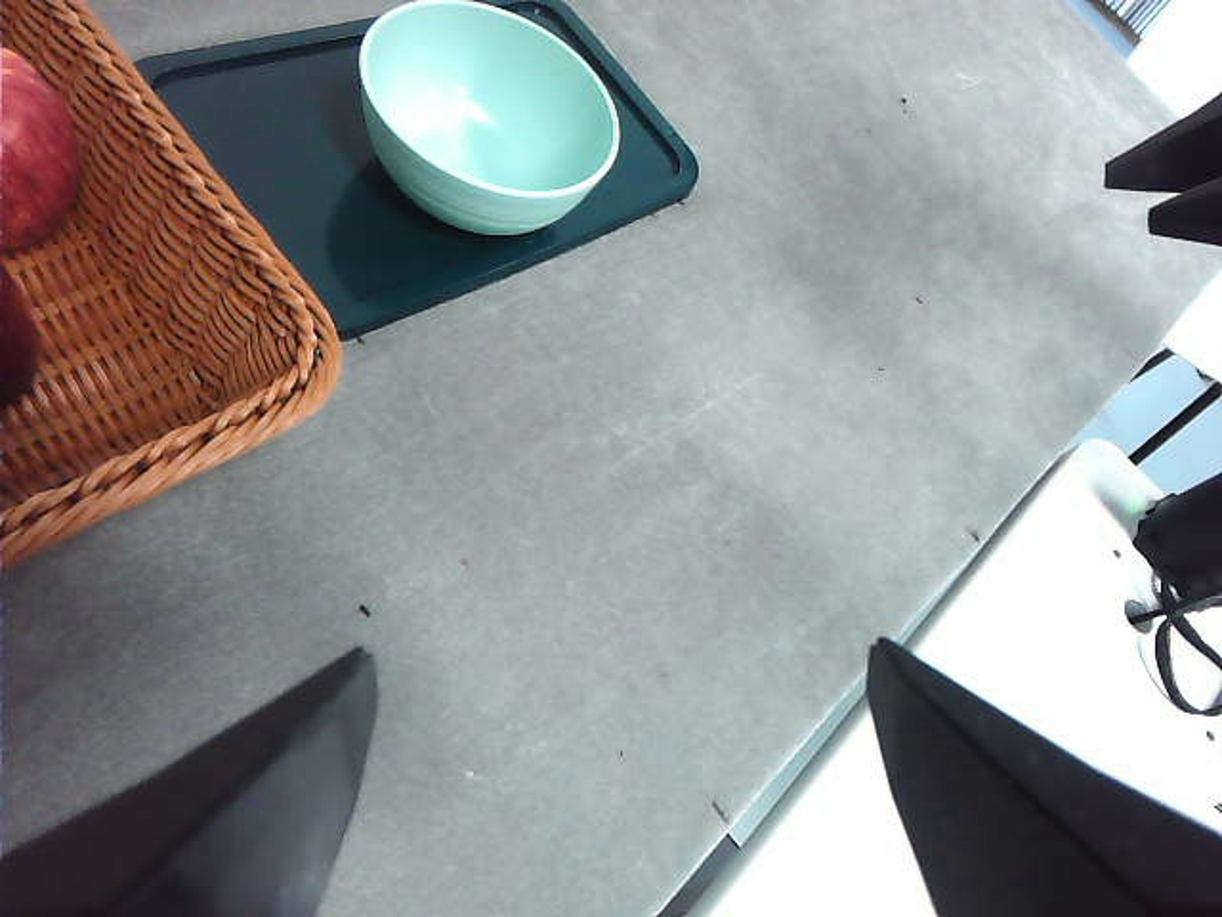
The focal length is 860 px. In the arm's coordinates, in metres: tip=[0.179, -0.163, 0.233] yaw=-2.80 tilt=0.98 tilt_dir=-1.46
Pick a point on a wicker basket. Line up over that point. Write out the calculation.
Wicker basket: at (188, 342)
Going straight down, the gripper lands at: (418, 882)
Offset right in the picture ≈ -0.114 m
Offset up in the picture ≈ 0.177 m
Picture right, in the arm's axes = (cos(yaw), sin(yaw)) = (cos(-2.80), sin(-2.80)) = (-0.942, -0.335)
Picture up, in the arm's axes = (-sin(yaw), cos(yaw)) = (0.335, -0.942)
Move = offset right × picture right + offset up × picture up = -0.114 × (-0.942, -0.335) + 0.177 × (0.335, -0.942) = (0.167, -0.129) m
Target = tip + move = (0.179, -0.163) + (0.167, -0.129) = (0.346, -0.292) m
Distance to move = √(0.167² + (-0.129)²) = 0.211 m
Lined up to begin with (within 0.02 m)? 0.211 ≥ 0.02, so no
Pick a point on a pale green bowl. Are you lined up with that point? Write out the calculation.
Pale green bowl: at (493, 125)
Going straight down, the gripper lands at: (418, 882)
Offset right in the picture ≈ -0.012 m (measured parallel to the ground, though from here the point appears right of the landing spot)
Offset up in the picture ≈ 0.357 m
Picture right, in the arm's axes = (cos(yaw), sin(yaw)) = (cos(-2.80), sin(-2.80)) = (-0.942, -0.335)
Picture up, in the arm's axes = (-sin(yaw), cos(yaw)) = (0.335, -0.942)
Move = offset right × picture right + offset up × picture up = -0.012 × (-0.942, -0.335) + 0.357 × (0.335, -0.942) = (0.131, -0.332) m
Target = tip + move = (0.179, -0.163) + (0.131, -0.332) = (0.310, -0.495) m
Distance to move = √(0.131² + (-0.332)²) = 0.357 m
Lined up (within 0.02 m)? 0.357 ≥ 0.02, so no
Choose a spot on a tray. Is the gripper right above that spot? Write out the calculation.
Tray: at (287, 138)
Going straight down, the gripper lands at: (418, 882)
Offset right in the picture ≈ -0.106 m
Offset up in the picture ≈ 0.311 m
Picture right, in the arm's axes = (cos(yaw), sin(yaw)) = (cos(-2.80), sin(-2.80)) = (-0.942, -0.335)
Picture up, in the arm's axes = (-sin(yaw), cos(yaw)) = (0.335, -0.942)
Move = offset right × picture right + offset up × picture up = -0.106 × (-0.942, -0.335) + 0.311 × (0.335, -0.942) = (0.204, -0.257) m
Target = tip + move = (0.179, -0.163) + (0.204, -0.257) = (0.383, -0.420) m
Distance to move = √(0.204² + (-0.257)²) = 0.328 m
Lined up (within 0.02 m)? 0.328 ≥ 0.02, so no
